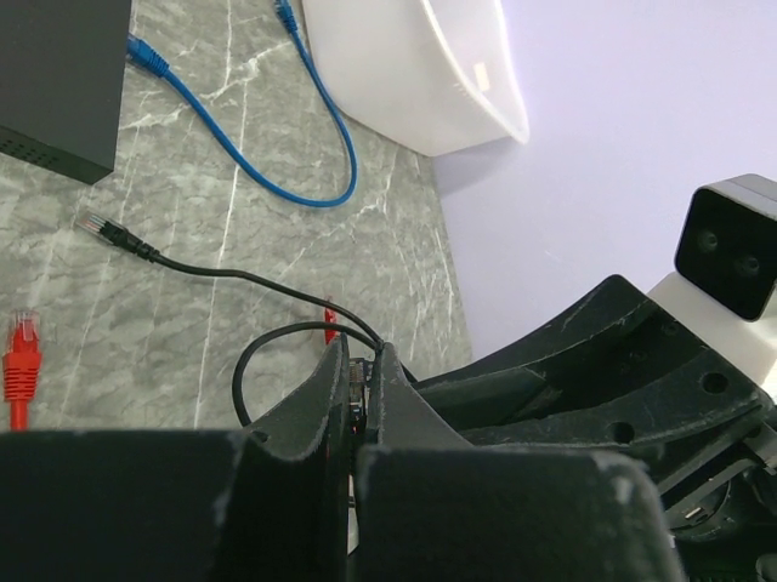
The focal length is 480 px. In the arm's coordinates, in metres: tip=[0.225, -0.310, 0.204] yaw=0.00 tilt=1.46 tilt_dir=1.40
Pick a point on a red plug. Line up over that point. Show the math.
Red plug: pixel (22, 358)
Where the gripper would land: (56, 415)
Offset right in the picture: about -0.027 m
Offset up in the picture: about 0.020 m
Picture right, in the arm's axes = (cos(yaw), sin(yaw)) = (cos(0.00), sin(0.00)) = (1.000, 0.000)
Picture up, in the arm's axes = (-sin(yaw), cos(yaw)) = (0.000, 1.000)
Move = offset right * picture right + offset up * picture up = -0.027 * (1.000, 0.000) + 0.020 * (0.000, 1.000) = (-0.027, 0.020) m
Target = tip + move = (0.225, -0.310) + (-0.027, 0.020) = (0.198, -0.290) m
Length of the move = sqrt((-0.027)^2 + 0.020^2) = 0.034 m
Lined up before the move (within 0.02 m)? 0.034 >= 0.02, so no
